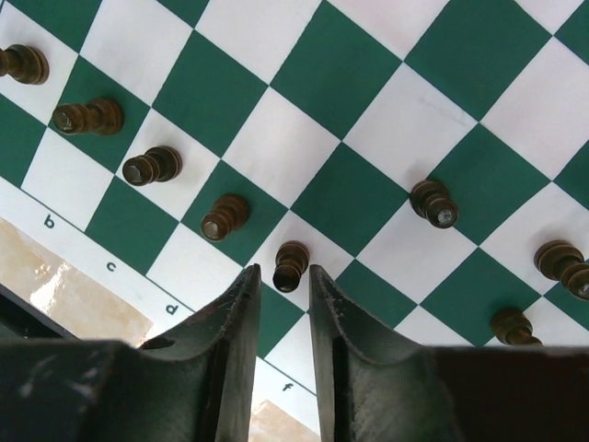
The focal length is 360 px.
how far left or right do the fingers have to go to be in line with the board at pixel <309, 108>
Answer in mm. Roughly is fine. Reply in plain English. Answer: The left-right offset of the board with respect to the end effector is 10 millimetres to the right.
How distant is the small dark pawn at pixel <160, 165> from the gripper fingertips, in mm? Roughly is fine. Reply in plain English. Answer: The small dark pawn at pixel <160, 165> is located 68 millimetres from the end effector's fingertips.
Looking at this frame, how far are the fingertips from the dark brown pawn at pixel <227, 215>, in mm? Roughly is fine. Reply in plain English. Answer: The separation between the fingertips and the dark brown pawn at pixel <227, 215> measures 33 millimetres.
